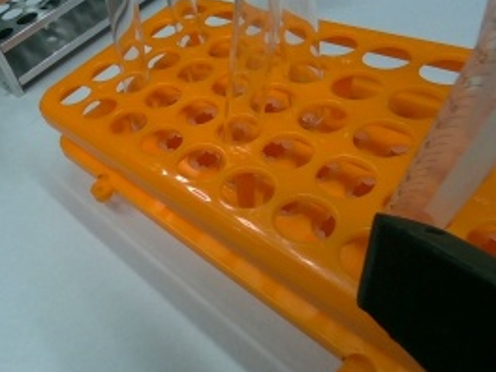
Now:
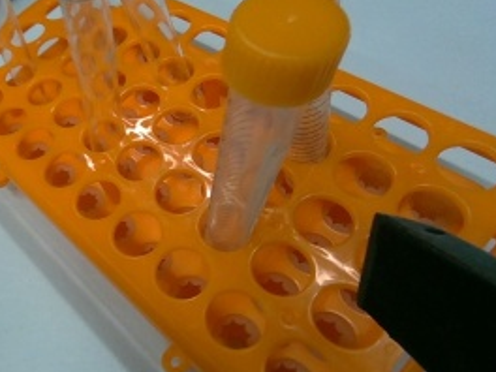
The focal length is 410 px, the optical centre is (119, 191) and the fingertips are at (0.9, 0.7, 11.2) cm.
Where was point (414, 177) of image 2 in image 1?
out of view
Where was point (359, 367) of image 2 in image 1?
out of view
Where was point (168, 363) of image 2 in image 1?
out of view
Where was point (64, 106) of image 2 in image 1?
[191, 105]
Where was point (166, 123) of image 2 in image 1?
[308, 116]
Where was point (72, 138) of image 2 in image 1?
[203, 133]
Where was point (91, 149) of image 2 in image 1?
[226, 143]
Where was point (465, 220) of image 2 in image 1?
out of view
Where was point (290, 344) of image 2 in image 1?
out of view
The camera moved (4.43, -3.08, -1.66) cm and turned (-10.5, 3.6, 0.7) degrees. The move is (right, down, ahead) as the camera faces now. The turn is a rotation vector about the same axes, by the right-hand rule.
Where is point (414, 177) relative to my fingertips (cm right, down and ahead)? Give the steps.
In image 1: out of view, so can't triangulate
Depth by eye ≈ 13.6 cm
Right of the camera = (x - centre x) * depth / focal length = (414 - 119) * 13.6 / 410 = 9.8 cm
Down from the camera = (y - centre y) * depth / focal length = (177 - 191) * 13.6 / 410 = -0.5 cm
Offset = (right, down, depth) - fingertips = (9.8, -0.5, 13.6) - (0.9, 0.7, 11.2) = (8.9, -1.2, 2.4) cm
If I closed now, would that point be between the fingertips? no
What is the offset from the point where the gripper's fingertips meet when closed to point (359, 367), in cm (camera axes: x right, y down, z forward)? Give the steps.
In image 1: out of view, so can't triangulate
Depth by eye ≈ 11.3 cm
Right of the camera = (x - centre x) * depth / focal length = (359 - 119) * 11.3 / 410 = 6.6 cm
Down from the camera = (y - centre y) * depth / focal length = (367 - 191) * 11.3 / 410 = 4.9 cm
Offset = (right, down, depth) - fingertips = (6.6, 4.9, 11.3) - (0.9, 0.7, 11.2) = (5.7, 4.2, 0.1) cm
If I closed now, would that point be between the fingertips? no
